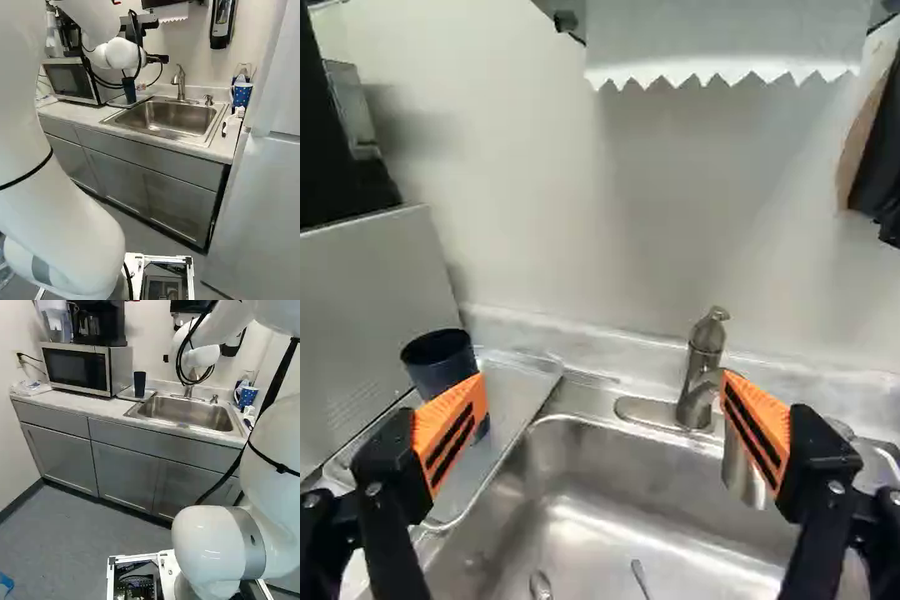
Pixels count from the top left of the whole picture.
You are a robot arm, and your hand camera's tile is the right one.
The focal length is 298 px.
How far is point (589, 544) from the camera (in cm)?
52.8
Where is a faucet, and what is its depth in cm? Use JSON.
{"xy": [702, 356], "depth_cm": 41.2}
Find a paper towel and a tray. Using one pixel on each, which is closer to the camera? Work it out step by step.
Paper towel: pixel (722, 38), depth ≈ 20.8 cm
Tray: pixel (519, 388), depth ≈ 56.4 cm
Depths: 20.8 < 56.4
Closer to the camera: paper towel
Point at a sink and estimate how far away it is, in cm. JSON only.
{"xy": [602, 511], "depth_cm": 55.5}
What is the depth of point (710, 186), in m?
0.421
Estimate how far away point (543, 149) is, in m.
0.465
